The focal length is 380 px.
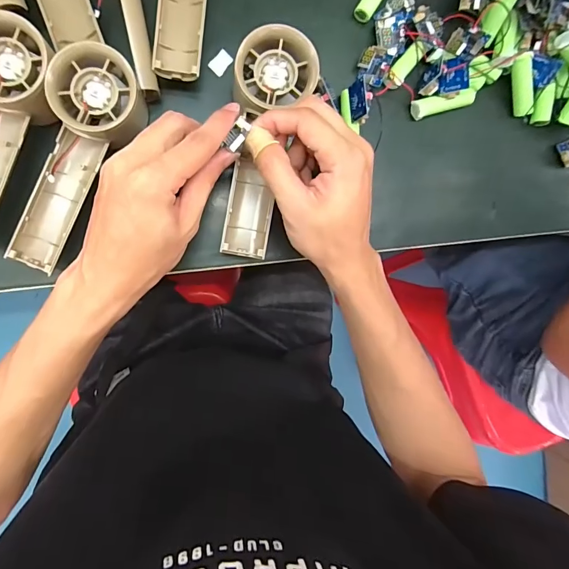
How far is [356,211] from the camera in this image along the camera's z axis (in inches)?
9.61

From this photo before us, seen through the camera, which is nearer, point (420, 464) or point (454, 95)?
point (454, 95)

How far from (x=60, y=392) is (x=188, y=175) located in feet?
0.571

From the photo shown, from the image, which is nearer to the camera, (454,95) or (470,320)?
(454,95)

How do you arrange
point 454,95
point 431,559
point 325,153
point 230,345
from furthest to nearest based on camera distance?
1. point 230,345
2. point 454,95
3. point 431,559
4. point 325,153

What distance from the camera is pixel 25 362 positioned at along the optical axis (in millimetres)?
235

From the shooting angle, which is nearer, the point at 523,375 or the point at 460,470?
the point at 460,470

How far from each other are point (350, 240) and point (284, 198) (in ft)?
0.178

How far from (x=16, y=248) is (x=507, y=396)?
660mm

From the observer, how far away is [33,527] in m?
0.219

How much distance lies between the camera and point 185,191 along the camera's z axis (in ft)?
0.757

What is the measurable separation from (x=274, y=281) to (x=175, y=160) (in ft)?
1.056

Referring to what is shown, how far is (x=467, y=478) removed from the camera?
337mm

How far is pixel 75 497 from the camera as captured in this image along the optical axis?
243mm

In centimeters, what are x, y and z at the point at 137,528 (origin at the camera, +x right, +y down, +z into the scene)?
(-9.2, 14.8, 23.5)

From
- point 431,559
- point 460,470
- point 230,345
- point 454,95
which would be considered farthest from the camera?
point 230,345

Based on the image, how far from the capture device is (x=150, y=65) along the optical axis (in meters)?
0.249

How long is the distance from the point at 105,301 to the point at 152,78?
16.4 centimetres

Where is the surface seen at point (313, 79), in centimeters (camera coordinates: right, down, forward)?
(1.9, -14.2, 25.1)

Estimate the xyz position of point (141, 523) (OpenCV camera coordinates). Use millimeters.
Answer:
(-90, 147, 238)

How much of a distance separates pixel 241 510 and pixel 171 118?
0.829 ft

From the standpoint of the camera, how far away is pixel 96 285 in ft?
0.727

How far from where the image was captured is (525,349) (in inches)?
21.98
